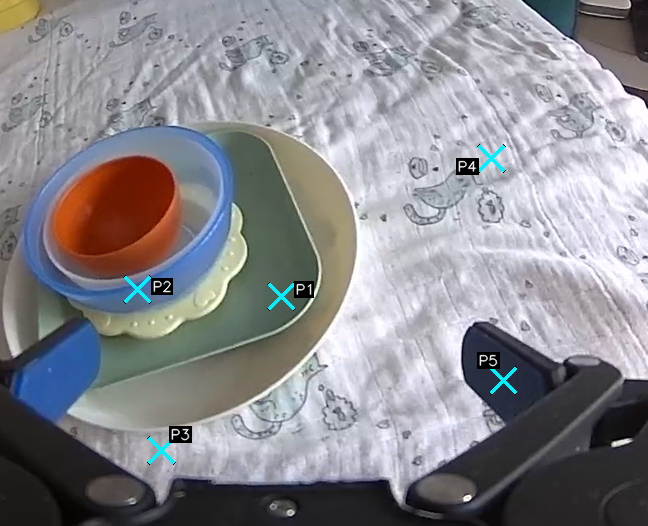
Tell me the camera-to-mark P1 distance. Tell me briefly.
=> 250 millimeters or so.
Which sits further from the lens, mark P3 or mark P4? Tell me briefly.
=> Mark P4 sits farther back.
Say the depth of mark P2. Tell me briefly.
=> Roughly 219 millimeters.
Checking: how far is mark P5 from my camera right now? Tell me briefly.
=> 111 millimeters, roughly.
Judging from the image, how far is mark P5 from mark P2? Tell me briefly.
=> ~156 millimeters
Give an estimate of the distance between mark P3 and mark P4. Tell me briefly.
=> ~231 millimeters
